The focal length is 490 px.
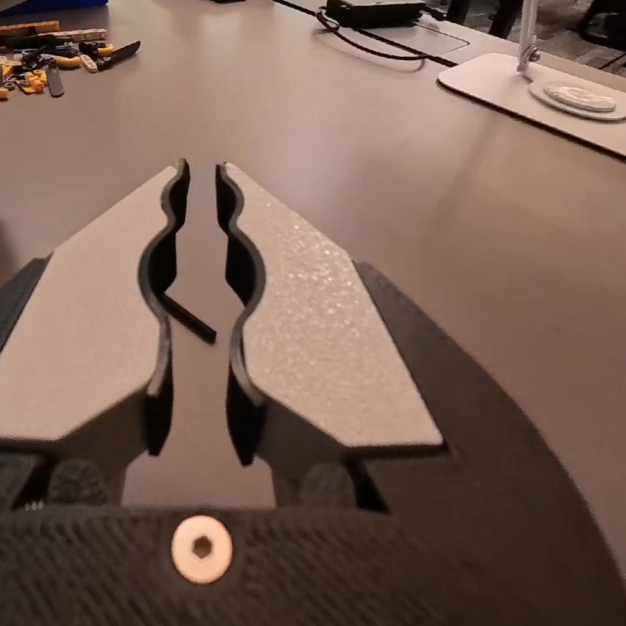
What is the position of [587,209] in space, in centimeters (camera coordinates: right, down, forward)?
(18.1, -7.7, 37.8)

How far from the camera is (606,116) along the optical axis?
491 mm

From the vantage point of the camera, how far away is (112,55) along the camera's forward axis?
1.251ft

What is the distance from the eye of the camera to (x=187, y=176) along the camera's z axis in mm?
128

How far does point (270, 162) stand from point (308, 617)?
31.2 centimetres

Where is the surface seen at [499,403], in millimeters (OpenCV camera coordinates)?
(24, 11, 80)

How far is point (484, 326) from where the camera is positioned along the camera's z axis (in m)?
0.275

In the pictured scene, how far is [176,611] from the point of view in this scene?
5.1cm

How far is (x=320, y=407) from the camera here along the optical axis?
0.074 metres

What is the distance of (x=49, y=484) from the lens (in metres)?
0.061

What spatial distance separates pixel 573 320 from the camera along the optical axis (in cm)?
29.5

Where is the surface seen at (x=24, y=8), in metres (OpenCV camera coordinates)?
(-0.309, -0.328, 0.428)

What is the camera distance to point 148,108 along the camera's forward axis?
1.146 ft
